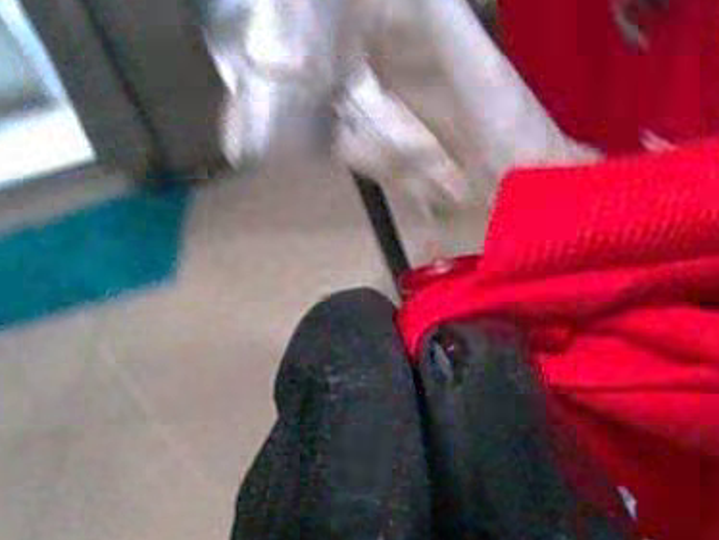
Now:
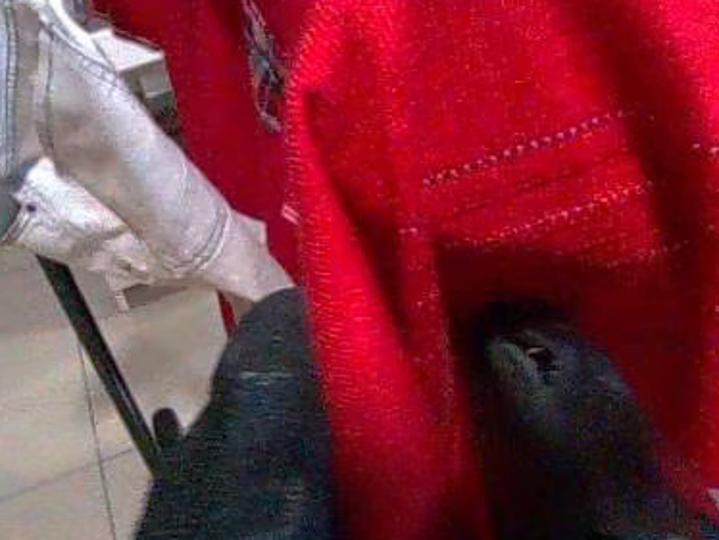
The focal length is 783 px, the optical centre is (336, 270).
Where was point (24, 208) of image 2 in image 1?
[344, 122]
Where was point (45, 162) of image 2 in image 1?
[369, 77]
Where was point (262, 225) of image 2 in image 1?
[596, 152]
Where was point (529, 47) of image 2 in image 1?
out of view
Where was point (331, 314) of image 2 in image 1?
moved
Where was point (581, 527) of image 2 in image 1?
on the gripper
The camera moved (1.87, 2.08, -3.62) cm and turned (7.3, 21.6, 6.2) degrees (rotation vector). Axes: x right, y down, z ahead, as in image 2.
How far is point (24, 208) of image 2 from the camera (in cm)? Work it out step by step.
Same point in image 1: (344, 122)
Lens distortion: small
Without the rotation = (344, 122) rotated by (-7.3, -21.6, -6.2) degrees = (26, 234)
Disparity in y = 234 - 208 = 26 px
Pixels from centre = 234 - 270 = -36 px
Depth = (focal length × move down - pixels from centre × move ahead) / disparity = (783 × 2.08 - (-36) × (-3.62)) / 26 = (1628.64 - 130.32) / 26 = 1498.32 / 26 = 57.6 cm
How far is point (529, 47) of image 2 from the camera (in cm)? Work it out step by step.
Same point in image 1: out of view, so can't triangulate
Depth by eye ≈ 7.2 cm
